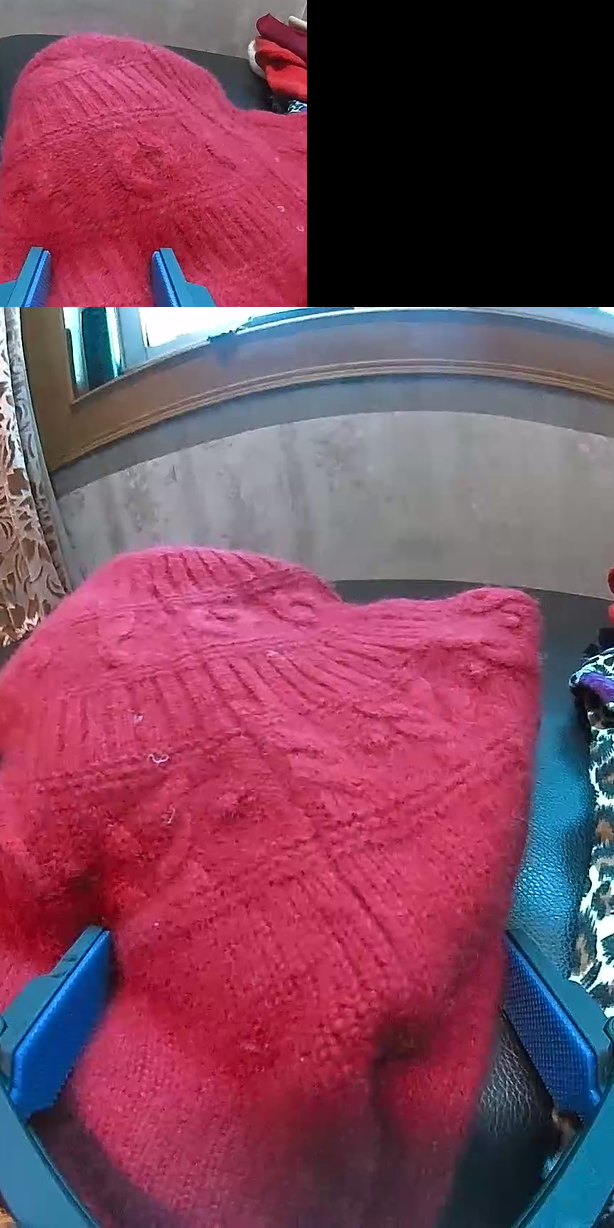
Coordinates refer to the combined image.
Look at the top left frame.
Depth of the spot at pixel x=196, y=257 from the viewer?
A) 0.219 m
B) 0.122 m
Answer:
B
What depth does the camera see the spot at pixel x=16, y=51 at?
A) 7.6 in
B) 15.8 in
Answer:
B
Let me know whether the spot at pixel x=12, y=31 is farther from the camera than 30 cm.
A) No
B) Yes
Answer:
B
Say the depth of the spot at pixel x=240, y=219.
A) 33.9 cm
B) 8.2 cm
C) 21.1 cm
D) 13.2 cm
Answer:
D
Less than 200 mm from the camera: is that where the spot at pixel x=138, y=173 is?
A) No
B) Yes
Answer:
B
